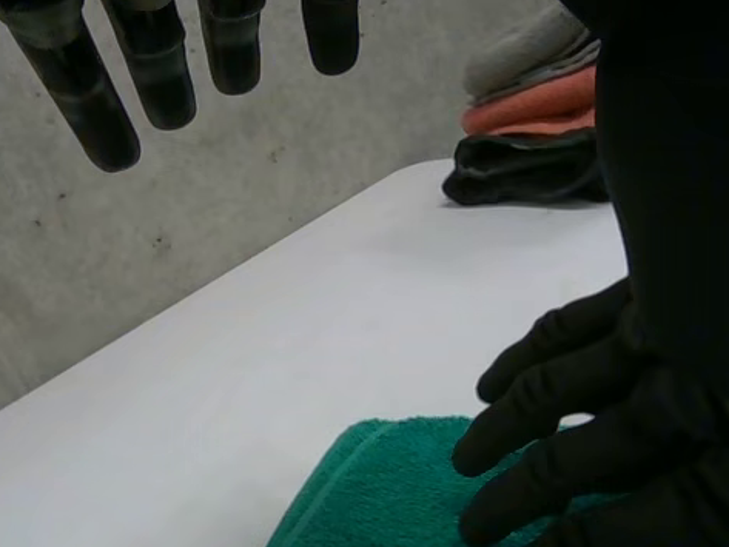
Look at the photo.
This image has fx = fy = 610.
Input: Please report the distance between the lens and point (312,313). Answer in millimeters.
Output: 547
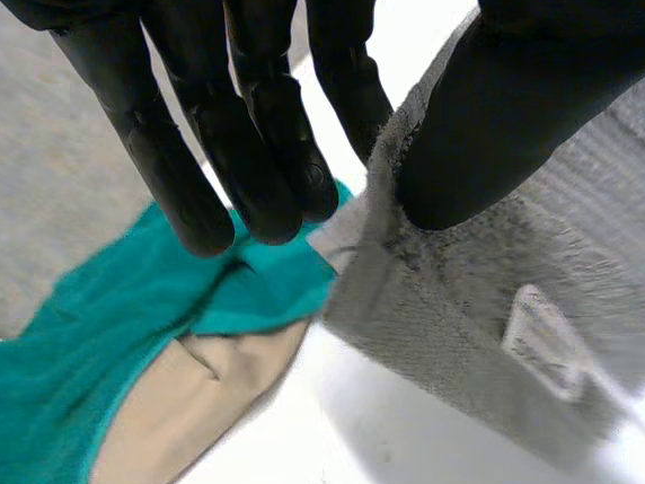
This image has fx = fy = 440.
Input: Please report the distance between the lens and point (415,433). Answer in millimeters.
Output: 225
